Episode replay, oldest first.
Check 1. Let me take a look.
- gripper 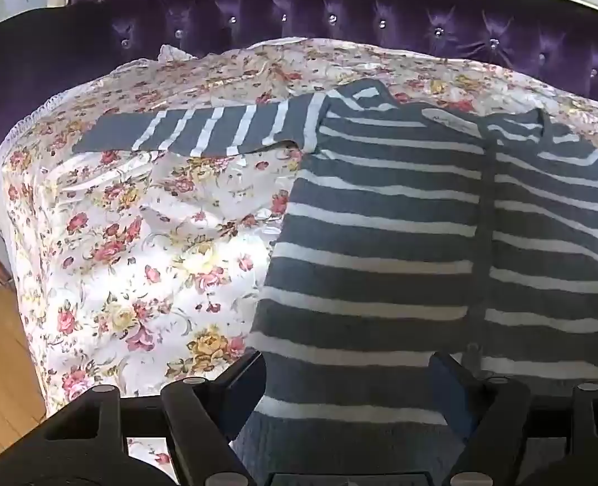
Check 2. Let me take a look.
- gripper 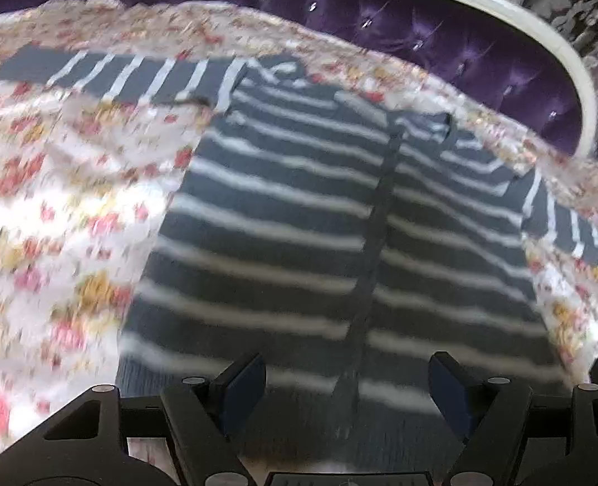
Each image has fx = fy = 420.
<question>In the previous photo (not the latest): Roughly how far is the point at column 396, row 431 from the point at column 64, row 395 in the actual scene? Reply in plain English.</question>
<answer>It comes to 23.5 centimetres.</answer>
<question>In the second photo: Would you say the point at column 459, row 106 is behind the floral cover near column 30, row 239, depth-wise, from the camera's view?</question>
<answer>yes</answer>
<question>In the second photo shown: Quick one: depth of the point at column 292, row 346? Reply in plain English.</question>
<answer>Roughly 24.3 centimetres from the viewpoint.</answer>
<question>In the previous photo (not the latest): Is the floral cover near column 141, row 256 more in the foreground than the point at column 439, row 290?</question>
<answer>no</answer>
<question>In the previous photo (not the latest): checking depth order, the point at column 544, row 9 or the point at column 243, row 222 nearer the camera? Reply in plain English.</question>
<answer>It's the point at column 243, row 222.</answer>
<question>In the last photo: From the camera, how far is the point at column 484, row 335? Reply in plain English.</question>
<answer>Approximately 27.3 centimetres.</answer>
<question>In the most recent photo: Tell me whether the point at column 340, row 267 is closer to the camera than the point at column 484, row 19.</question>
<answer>yes</answer>
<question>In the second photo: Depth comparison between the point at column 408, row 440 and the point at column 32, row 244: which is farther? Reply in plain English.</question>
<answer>The point at column 32, row 244 is more distant.</answer>
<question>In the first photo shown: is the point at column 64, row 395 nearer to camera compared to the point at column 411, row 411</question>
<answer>no</answer>
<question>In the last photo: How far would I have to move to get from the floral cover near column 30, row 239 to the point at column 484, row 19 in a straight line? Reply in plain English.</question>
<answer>Estimated: 71.5 centimetres.</answer>
